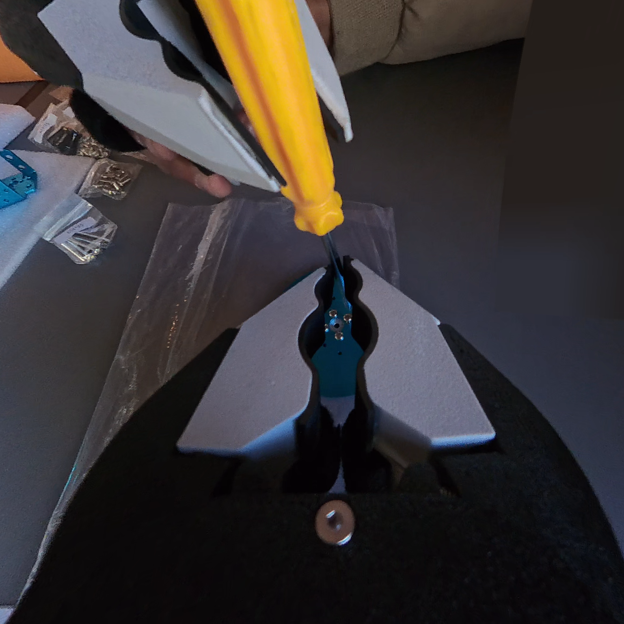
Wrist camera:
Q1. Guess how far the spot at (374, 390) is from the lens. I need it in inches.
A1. 3.0 in

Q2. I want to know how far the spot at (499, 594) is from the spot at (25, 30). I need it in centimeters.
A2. 18.1 cm

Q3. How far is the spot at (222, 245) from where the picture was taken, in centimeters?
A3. 23.4 cm

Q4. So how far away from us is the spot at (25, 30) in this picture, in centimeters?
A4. 10.7 cm

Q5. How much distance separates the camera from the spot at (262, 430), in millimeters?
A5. 69 mm

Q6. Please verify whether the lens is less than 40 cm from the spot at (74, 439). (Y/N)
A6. Y

